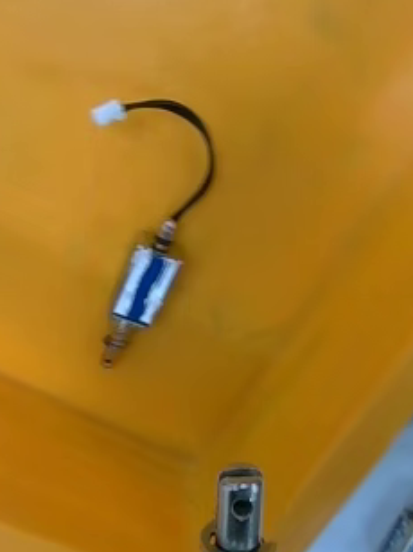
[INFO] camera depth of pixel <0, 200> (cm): 24
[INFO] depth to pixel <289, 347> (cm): 26
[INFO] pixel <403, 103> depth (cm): 24
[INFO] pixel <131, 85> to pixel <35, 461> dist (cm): 13
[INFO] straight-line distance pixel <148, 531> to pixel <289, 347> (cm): 8
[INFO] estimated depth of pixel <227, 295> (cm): 26
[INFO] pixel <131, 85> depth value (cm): 23
